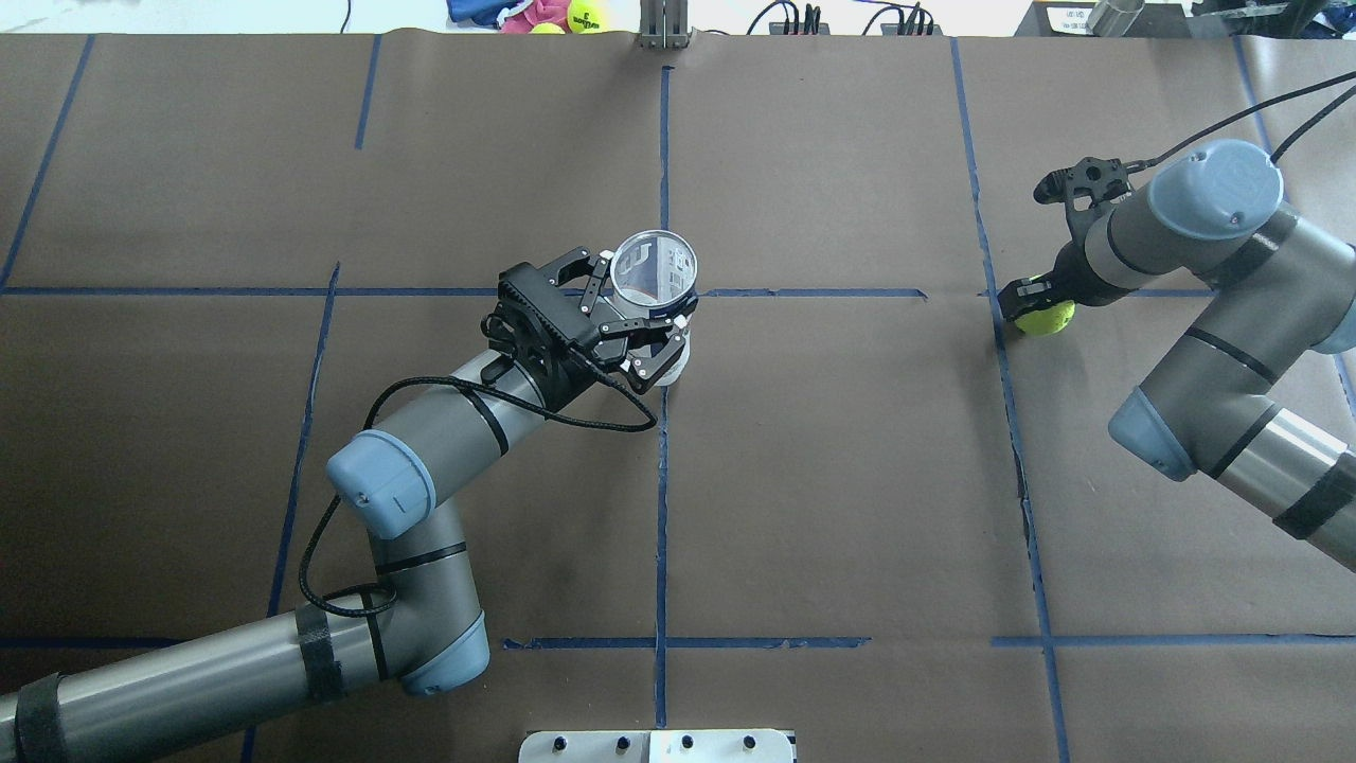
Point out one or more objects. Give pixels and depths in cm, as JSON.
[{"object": "yellow tennis ball on desk", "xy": [582, 16], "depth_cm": 112.4}, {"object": "pink and blue cloth pile", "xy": [504, 16], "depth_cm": 115.5}, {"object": "aluminium frame post", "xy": [663, 23], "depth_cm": 99.1}]
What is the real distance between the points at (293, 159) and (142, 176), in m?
0.184
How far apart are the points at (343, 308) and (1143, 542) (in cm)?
94.1
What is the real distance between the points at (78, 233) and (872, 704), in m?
1.074
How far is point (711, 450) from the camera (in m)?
0.829
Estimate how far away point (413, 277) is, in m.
0.898
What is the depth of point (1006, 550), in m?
0.791
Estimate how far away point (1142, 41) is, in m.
1.041
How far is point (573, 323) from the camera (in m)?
0.530
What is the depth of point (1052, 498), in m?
0.813
